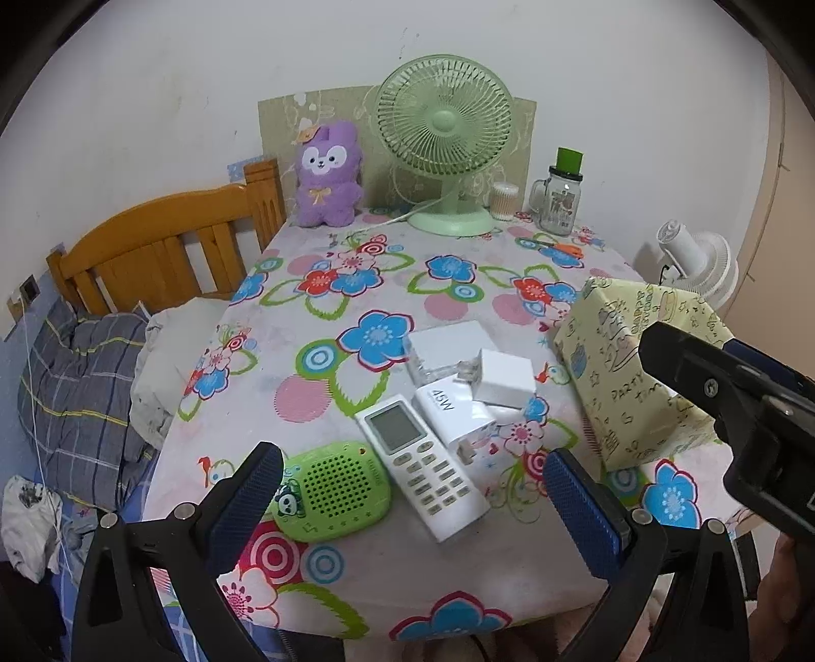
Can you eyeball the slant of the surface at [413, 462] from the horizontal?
Around 1°
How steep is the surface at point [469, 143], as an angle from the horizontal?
Around 79°
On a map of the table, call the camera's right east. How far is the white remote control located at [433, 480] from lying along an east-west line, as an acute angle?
Around 58°
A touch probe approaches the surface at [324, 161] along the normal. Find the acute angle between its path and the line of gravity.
Around 55°
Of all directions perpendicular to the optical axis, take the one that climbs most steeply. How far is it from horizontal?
Around 49°
